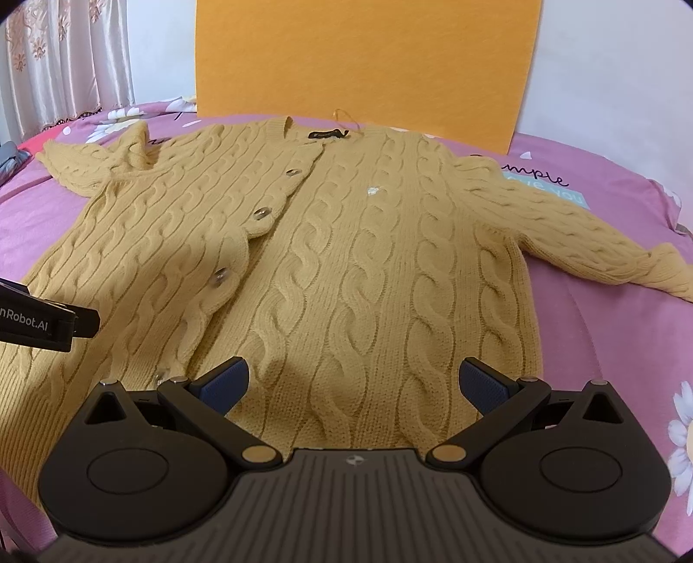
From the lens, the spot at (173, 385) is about 3.1 inches away.
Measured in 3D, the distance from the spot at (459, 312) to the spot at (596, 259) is 7.4 inches.
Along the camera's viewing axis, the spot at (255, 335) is 7.3 inches out.
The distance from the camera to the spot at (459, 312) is 8.2 inches.
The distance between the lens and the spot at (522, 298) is 8.5 inches.
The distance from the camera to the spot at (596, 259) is 10.3 inches.
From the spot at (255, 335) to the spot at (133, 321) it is 3.6 inches.
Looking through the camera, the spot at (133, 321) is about 7.1 inches away.
